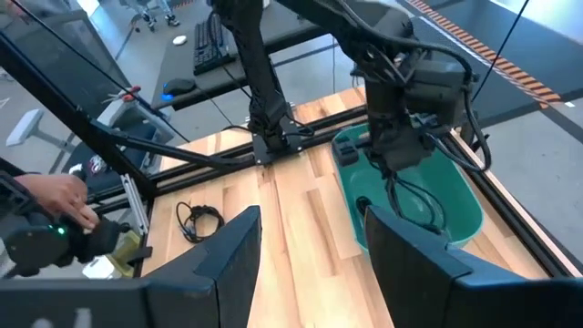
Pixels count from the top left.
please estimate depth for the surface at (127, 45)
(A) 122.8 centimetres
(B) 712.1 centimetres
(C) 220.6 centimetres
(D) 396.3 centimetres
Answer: D
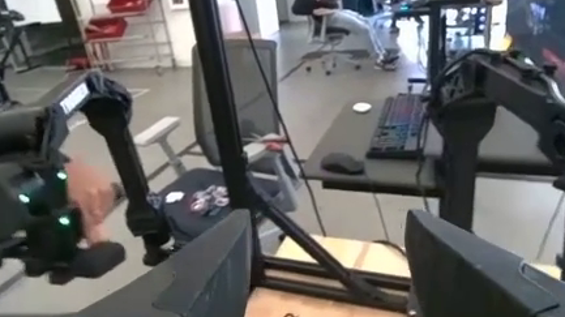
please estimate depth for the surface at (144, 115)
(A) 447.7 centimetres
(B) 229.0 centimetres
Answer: A
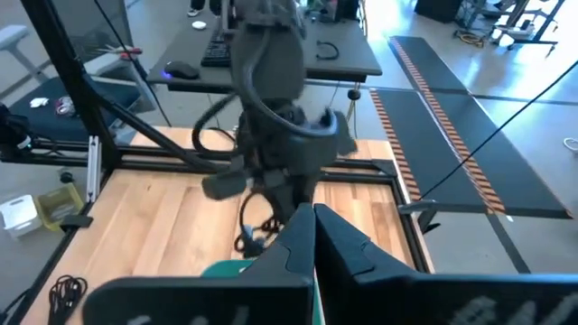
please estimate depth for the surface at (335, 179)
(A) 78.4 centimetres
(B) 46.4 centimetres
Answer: A
